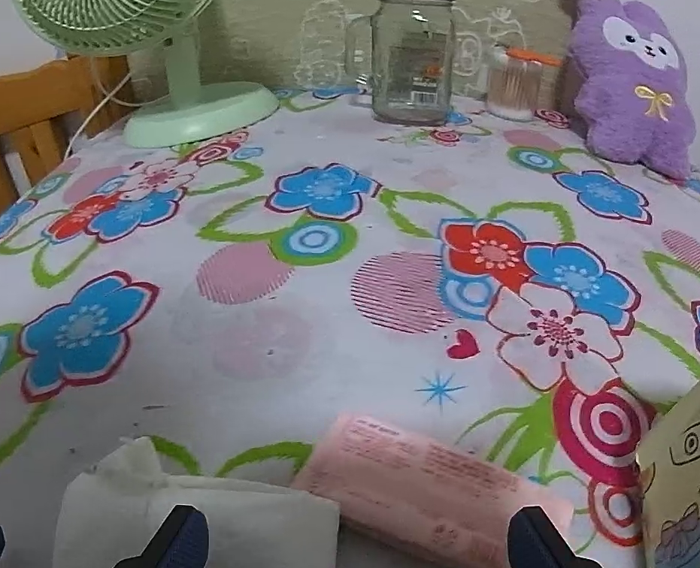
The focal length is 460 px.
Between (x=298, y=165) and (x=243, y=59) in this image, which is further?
(x=243, y=59)

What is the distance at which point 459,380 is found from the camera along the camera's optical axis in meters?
0.18

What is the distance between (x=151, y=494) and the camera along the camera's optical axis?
0.12 m

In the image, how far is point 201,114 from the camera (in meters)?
0.42

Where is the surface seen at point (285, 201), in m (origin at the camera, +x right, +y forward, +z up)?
(-0.043, 0.306, 0.056)

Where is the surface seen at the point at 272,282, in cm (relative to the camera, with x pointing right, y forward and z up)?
(-4.0, 23.7, 0.2)

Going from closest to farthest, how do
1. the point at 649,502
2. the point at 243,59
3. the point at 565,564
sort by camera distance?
the point at 565,564, the point at 649,502, the point at 243,59

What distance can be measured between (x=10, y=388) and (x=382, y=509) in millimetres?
195

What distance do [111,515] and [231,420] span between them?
0.217 feet

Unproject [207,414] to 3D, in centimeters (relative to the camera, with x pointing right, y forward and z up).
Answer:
(-5.7, 17.3, -5.0)

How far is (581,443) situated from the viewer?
15.7cm

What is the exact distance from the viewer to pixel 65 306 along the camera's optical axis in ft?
0.77

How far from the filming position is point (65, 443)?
16.2cm

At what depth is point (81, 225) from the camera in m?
0.31

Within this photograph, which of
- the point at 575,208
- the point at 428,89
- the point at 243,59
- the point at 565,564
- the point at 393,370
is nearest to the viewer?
the point at 565,564

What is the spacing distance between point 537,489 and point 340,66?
1.740 ft

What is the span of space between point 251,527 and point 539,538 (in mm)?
78

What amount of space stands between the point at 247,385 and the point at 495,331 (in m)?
0.11

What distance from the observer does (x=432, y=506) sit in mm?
131

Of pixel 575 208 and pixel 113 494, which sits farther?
pixel 575 208

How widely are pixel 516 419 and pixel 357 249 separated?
0.13 meters

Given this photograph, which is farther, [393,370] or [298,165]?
[298,165]

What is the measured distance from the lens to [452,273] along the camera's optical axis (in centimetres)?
24.0
